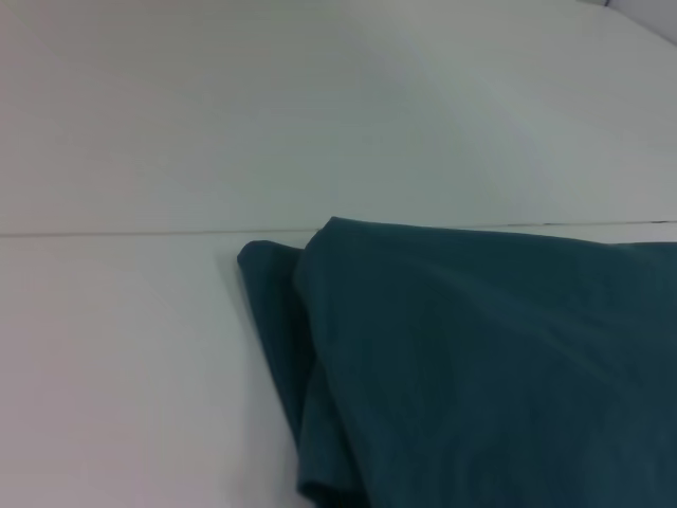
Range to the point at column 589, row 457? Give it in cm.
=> ~28.7 cm
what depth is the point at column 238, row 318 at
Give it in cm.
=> ~30.5 cm
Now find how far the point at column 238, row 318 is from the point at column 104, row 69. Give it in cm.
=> ~26.0 cm
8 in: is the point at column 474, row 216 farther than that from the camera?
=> yes
